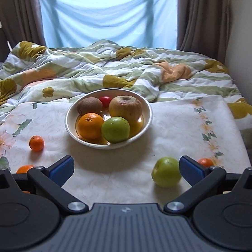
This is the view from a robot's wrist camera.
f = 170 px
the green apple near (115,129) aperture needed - 5.4 centimeters.
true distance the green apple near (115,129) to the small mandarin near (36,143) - 18.0 centimeters.
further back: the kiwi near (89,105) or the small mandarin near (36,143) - The kiwi.
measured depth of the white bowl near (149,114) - 37.4 centimeters.
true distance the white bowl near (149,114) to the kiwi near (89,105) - 14.0 centimeters.
